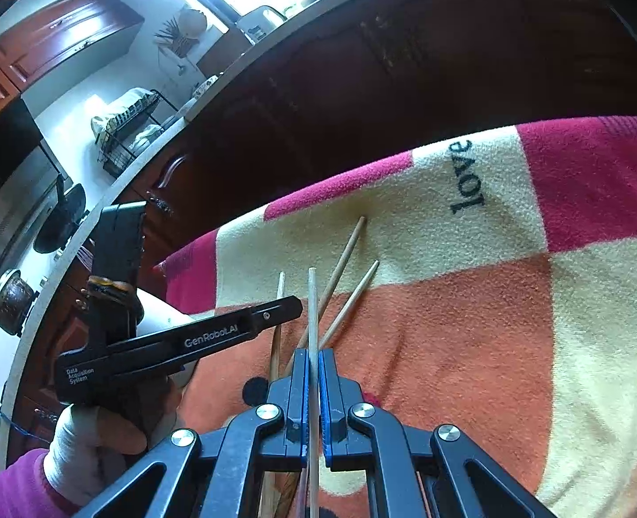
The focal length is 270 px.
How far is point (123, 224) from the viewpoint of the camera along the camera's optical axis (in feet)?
0.397

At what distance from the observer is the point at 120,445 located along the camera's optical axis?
9.2 centimetres

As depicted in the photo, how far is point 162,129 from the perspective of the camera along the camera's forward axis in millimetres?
1163

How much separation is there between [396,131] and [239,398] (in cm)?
85.4

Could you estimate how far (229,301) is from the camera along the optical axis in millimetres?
305

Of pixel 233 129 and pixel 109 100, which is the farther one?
pixel 109 100

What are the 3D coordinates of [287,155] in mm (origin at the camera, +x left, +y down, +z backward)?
(115, -403, -1004)

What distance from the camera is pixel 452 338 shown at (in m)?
0.143

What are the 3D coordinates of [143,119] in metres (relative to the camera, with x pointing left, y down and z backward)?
(0.998, -0.848, -1.208)

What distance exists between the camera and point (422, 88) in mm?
636

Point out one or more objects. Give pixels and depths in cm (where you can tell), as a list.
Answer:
- magenta sleeve [23, 492]
- thin pale chopstick [312, 301]
- blanket ahead [393, 232]: 19.7 cm

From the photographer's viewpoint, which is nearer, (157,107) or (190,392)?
(190,392)

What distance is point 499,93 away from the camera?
1.776ft

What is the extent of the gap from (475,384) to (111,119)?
1.573 meters

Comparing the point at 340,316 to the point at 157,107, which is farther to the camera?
the point at 157,107

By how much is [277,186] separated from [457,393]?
1.134 metres

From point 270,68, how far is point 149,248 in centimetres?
71.5

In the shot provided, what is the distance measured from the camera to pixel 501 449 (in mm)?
88
